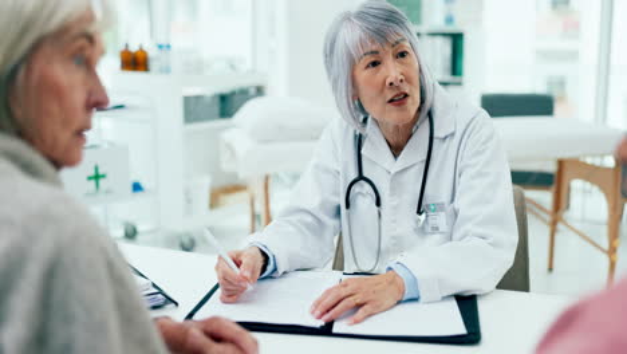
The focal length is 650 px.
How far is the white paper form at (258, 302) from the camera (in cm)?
121.4
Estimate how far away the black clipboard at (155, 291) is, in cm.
123.1
